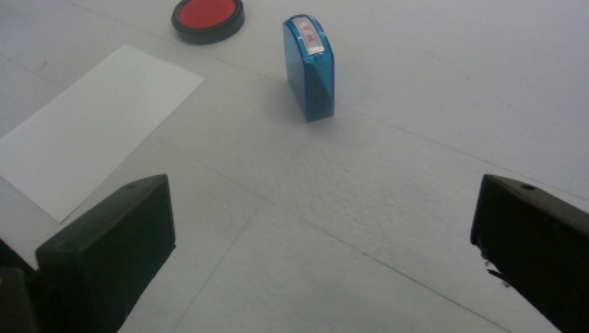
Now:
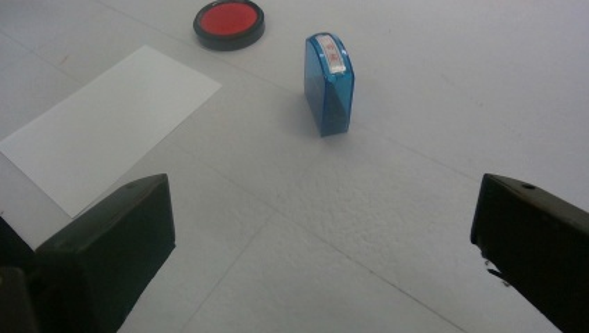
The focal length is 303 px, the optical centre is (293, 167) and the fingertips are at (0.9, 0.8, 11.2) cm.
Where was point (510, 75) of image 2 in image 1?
[496, 46]
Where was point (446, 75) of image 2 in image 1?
[431, 51]
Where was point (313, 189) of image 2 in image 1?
[301, 175]
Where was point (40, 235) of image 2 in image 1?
[28, 241]
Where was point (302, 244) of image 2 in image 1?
[292, 232]
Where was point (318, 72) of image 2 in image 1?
[297, 55]
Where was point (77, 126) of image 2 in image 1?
[59, 131]
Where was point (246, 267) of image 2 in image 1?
[237, 258]
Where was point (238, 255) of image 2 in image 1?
[228, 247]
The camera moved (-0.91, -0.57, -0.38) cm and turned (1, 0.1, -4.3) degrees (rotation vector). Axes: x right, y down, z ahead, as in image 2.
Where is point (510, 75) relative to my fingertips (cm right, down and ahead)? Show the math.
In image 1: (496, 46)
Lens distortion: small
Corrected for the turn = (496, 46) rotated by (-1, -0.1, 4.3) degrees = (502, 68)
Shift in x = 502 − 510 = -8 px, too small to triangulate
Depth ≈ 25.1 cm
Right of the camera ≈ 18.2 cm
Down from the camera ≈ -7.7 cm
Offset = (right, down, depth) − fingertips = (18.2, -7.7, 25.1) − (0.9, 0.8, 11.2) = (17.3, -8.5, 13.9) cm
Between the fingers? no
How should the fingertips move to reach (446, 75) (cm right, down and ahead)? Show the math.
In image 1: (431, 51)
Lens distortion: small
Corrected for the turn = (431, 51) rotated by (-1, -0.1, 4.3) degrees = (438, 68)
Shift in x = 438 − 446 = -8 px, too small to triangulate
Depth ≈ 25.4 cm
Right of the camera ≈ 13.0 cm
Down from the camera ≈ -7.8 cm
Offset = (right, down, depth) − fingertips = (13.0, -7.8, 25.4) − (0.9, 0.8, 11.2) = (12.1, -8.6, 14.2) cm
Between the fingers? no
